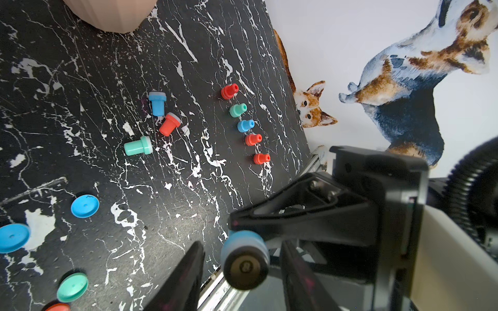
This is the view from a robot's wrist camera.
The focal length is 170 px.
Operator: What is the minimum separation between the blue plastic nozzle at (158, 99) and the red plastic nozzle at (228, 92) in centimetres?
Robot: About 13.3 cm
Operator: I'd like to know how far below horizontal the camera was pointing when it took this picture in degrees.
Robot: About 46 deg
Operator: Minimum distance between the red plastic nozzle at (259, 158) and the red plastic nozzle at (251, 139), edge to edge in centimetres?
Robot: About 2.7 cm
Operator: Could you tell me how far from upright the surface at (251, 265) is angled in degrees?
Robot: About 44 deg
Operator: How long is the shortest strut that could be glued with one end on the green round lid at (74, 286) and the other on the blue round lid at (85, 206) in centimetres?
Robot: About 6.1 cm
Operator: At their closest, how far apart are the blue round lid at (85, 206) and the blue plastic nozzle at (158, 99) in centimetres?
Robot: About 13.4 cm
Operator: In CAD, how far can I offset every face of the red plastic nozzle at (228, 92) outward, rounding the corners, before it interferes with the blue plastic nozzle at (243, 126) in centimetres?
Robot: About 5.2 cm
